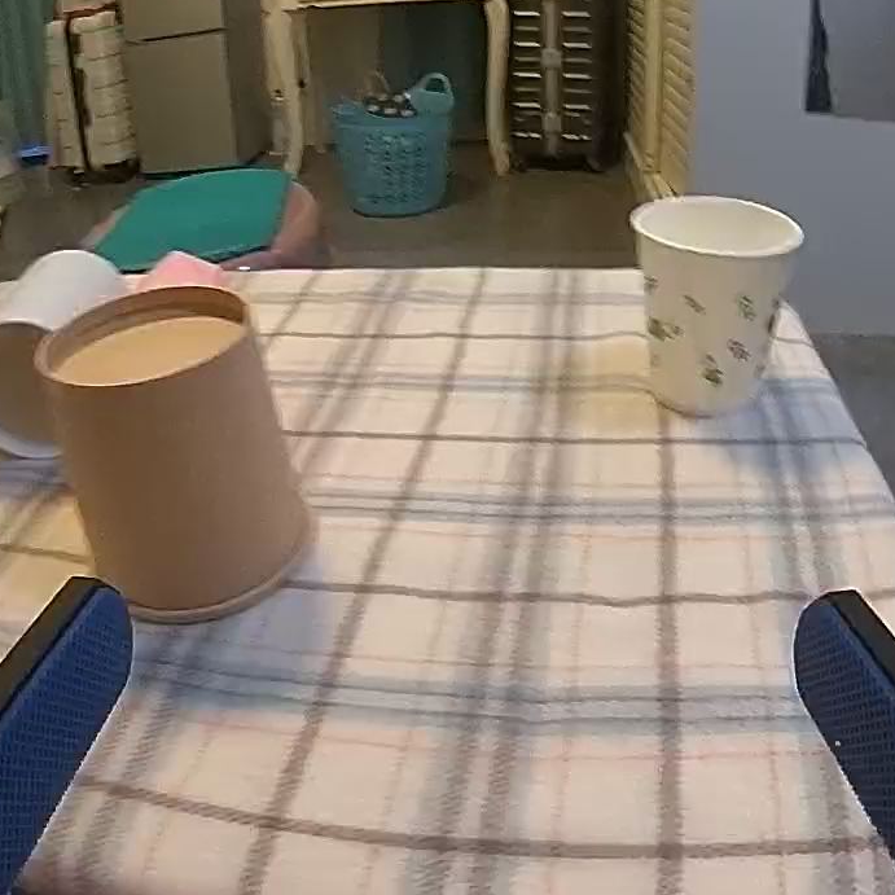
1. A vertical line starts at the photo's centre and slides sideways. To cross the brown paper cup located at (154, 384) before reaching a side edge, which way should it slide, right or left?
left
2. With col = 1 - int(2 * x / width), which index would the brown paper cup located at (154, 384) get, column 0 or column 1?
column 1
